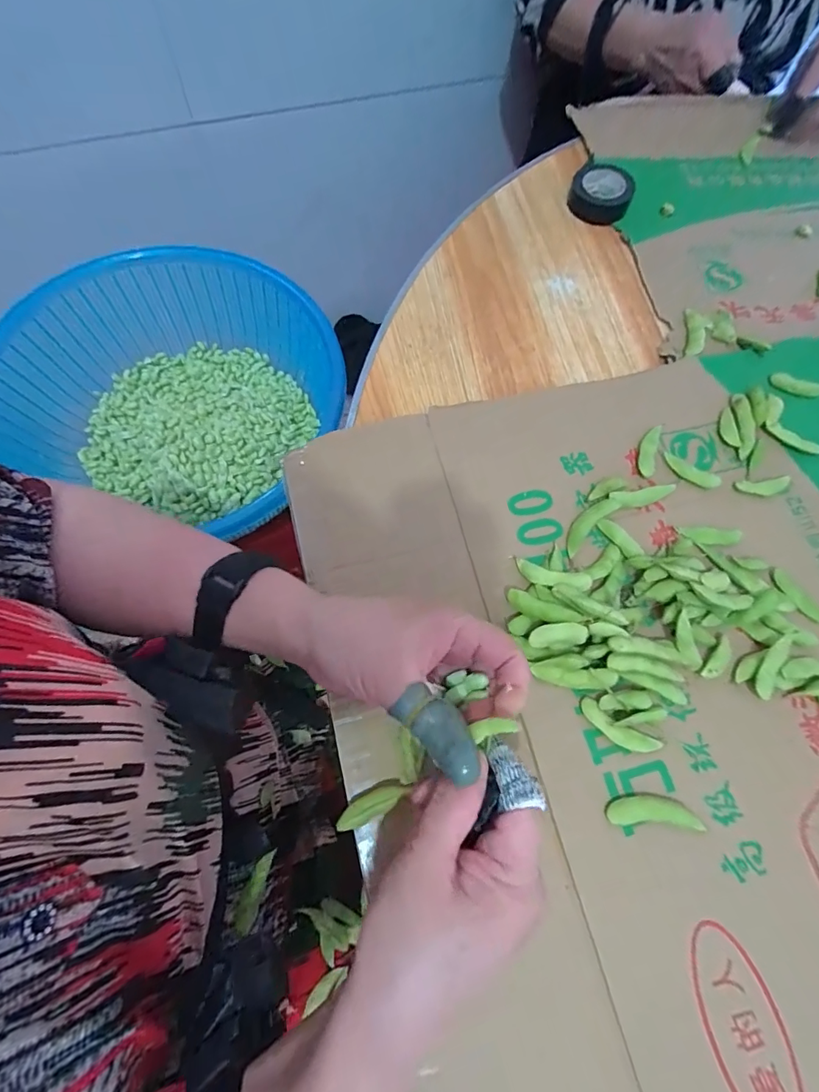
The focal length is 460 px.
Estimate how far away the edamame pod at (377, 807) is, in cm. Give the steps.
Opposite edges: (336, 823), (409, 788)
True span ~ 4.6 cm
Apparent span = sqrt((409 - 336)**2 + (823 - 788)**2) = 81 px
Distance = focal length * true span / apparent span = 460 * 4.6 / 81 = 26.1 cm
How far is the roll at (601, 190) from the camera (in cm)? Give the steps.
Opposite edges: (568, 192), (634, 192)
True span ~ 6.9 cm
Apparent span = 634 - 568 = 66 px
Distance = focal length * true span / apparent span = 460 * 6.9 / 66 = 48.1 cm
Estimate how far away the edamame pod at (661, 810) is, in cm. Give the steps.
Opposite edges: (604, 812), (699, 818)
True span ~ 5.7 cm
Apparent span = sqrt((699 - 604)**2 + (818 - 812)**2) = 95 px
Distance = focal length * true span / apparent span = 460 * 5.7 / 95 = 27.6 cm
